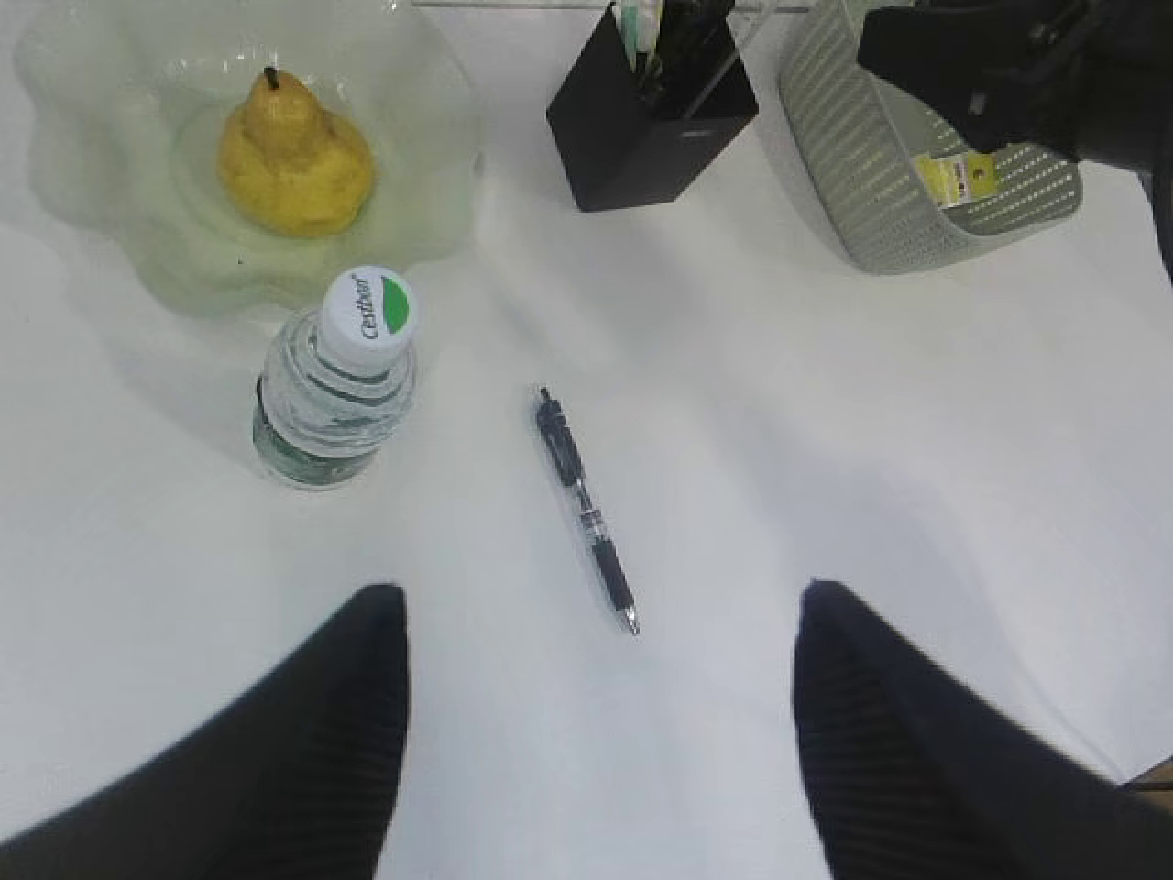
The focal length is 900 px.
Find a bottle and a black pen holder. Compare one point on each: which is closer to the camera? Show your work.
Bottle: at (336, 384), depth ≈ 33.2 cm
Black pen holder: at (629, 156), depth ≈ 51.2 cm
Depths: 33.2 < 51.2
Closer to the camera: bottle
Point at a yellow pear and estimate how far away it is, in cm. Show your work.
Pixel: (295, 165)
Edges: (255, 219), (330, 115)
Apparent size = sqrt((330 - 255)^2 + (219 - 115)^2) = 128 px
Physical size ≈ 6.6 cm
Depth = focal length * physical size / apparent size = 900 * 6.6 / 128 = 46.4 cm
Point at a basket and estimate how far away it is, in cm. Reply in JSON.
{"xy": [856, 127], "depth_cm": 59.4}
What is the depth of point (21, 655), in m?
0.39
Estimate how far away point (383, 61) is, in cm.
50.8
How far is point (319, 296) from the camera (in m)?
0.48
